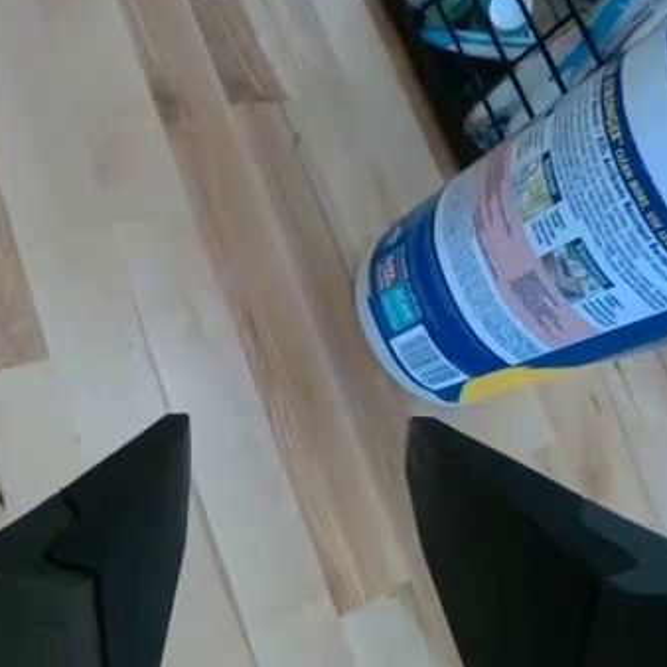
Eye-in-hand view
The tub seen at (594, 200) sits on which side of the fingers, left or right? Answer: right
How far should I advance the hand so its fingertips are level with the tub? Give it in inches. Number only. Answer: 4.6
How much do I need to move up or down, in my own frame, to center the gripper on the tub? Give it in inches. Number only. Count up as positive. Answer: 0.9
